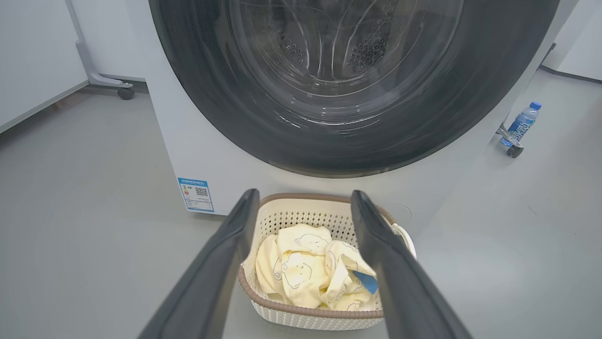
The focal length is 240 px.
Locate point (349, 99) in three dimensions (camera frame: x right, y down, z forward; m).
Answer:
(0.082, -0.117, 0.396)

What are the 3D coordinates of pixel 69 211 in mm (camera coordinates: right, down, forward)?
(-555, 100, 560)

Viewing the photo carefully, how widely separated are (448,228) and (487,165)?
438 mm

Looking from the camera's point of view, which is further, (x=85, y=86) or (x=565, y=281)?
(x=85, y=86)

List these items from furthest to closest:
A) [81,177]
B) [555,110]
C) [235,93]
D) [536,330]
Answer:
[555,110]
[81,177]
[536,330]
[235,93]

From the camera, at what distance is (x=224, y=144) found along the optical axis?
432mm

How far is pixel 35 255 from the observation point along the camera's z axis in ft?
1.547

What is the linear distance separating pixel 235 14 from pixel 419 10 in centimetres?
24.9

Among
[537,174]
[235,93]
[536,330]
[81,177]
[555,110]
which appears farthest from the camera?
[555,110]

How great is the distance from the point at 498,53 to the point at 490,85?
1.56 inches

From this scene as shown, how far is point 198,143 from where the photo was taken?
17.11 inches

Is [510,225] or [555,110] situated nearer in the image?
[510,225]

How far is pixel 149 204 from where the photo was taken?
59.9 centimetres

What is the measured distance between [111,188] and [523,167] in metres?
1.406

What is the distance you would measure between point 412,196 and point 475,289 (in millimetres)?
256

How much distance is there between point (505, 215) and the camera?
69.8 cm

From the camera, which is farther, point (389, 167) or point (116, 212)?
point (116, 212)

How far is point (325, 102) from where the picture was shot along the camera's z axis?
0.403 metres

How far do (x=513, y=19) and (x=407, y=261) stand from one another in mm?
341

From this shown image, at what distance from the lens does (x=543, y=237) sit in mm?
645

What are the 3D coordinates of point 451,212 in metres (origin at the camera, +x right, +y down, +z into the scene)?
(0.433, 0.126, 0.682)

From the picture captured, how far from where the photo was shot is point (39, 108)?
2.603 ft

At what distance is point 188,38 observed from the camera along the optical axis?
302 mm
